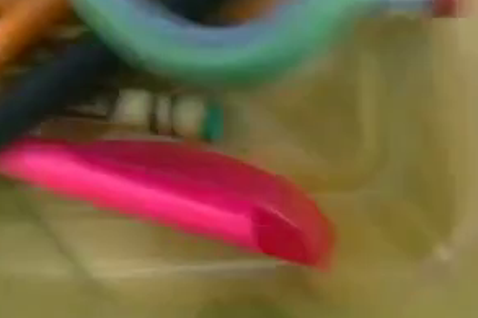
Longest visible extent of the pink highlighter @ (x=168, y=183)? 6.7 centimetres.
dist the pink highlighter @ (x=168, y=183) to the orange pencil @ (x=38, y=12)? 4.2 centimetres.
